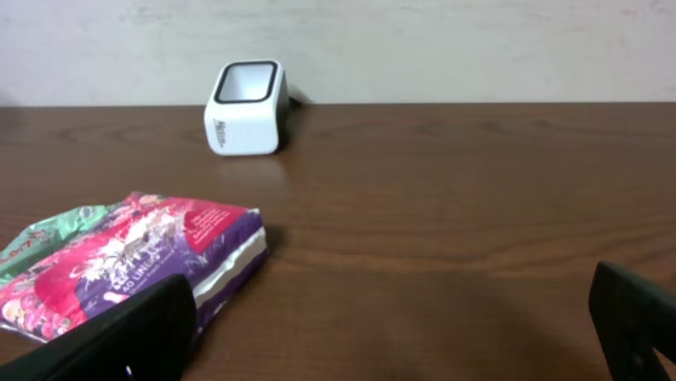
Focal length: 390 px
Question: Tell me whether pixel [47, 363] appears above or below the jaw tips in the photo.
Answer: below

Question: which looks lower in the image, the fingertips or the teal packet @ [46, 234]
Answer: the fingertips

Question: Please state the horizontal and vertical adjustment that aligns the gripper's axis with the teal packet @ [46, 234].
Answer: 26.4 centimeters left, 10.7 centimeters down

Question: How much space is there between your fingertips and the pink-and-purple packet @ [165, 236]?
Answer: 23.9 centimeters

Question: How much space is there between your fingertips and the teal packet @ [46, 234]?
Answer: 33.6 centimeters

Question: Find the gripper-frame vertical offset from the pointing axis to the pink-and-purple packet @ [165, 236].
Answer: 9.2 centimeters down

